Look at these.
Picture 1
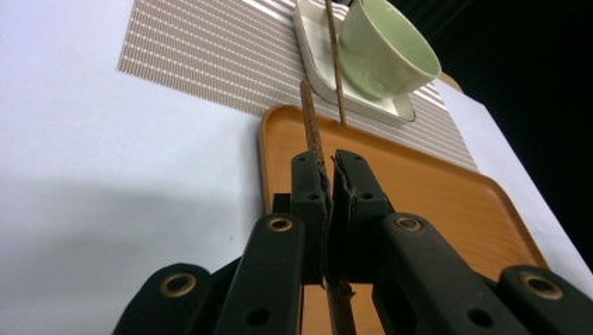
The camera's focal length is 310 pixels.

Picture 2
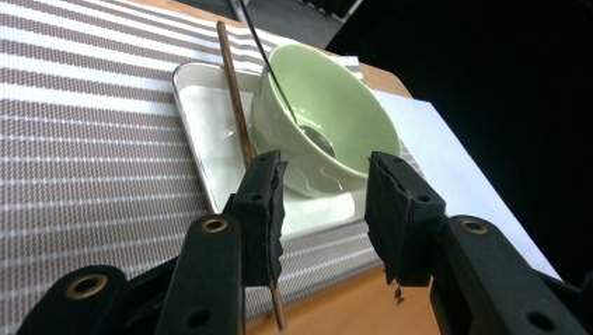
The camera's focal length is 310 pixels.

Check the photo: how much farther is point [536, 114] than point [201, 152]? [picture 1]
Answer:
approx. 101.3 cm
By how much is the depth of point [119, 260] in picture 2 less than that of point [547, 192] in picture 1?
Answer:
94.5 cm
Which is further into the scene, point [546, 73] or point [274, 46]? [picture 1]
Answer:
point [546, 73]
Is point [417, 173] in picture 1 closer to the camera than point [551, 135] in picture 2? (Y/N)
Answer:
Y
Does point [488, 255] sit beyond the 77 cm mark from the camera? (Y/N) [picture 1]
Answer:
N
